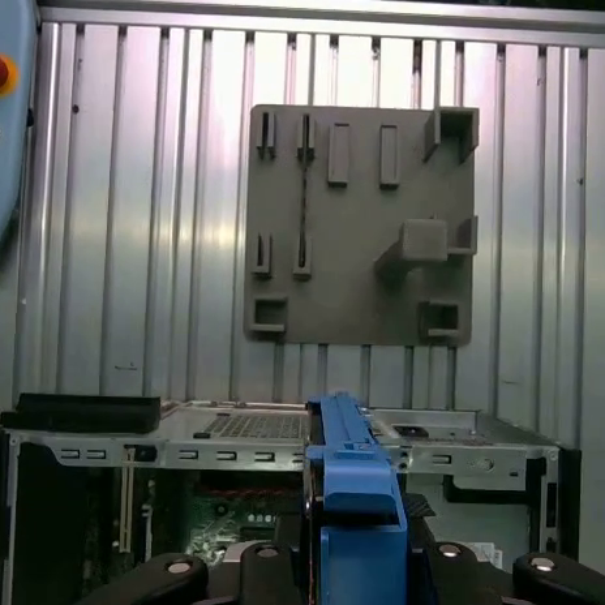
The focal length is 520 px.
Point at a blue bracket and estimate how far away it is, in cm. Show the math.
Location: (363, 579)
Endpoints: (323, 513), (402, 507)
Span in pixels = sqrt((402 - 323)**2 + (513 - 507)**2) = 79 px
Physical span ~ 2.0 cm
Distance from the camera = focal length * physical span / span in pixels = 520 * 2.0 / 79 = 13.2 cm
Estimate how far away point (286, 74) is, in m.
0.49
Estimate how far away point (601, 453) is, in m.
0.48
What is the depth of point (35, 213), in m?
0.48
